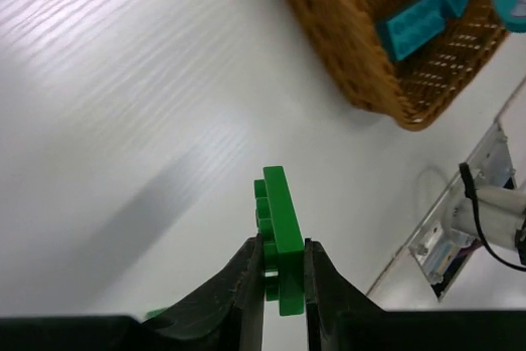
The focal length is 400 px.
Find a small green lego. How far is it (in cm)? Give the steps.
Pixel: (278, 227)
Endpoints: (263, 243), (302, 238)
Size in pixels = sqrt((302 - 263)**2 + (243 - 238)**2) = 39 px
True size ~ 1.5 cm
Depth = focal length * true size / size in pixels = 400 * 1.5 / 39 = 15.4 cm
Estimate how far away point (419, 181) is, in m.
0.424
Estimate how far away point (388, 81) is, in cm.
26.5
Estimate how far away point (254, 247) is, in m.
0.133
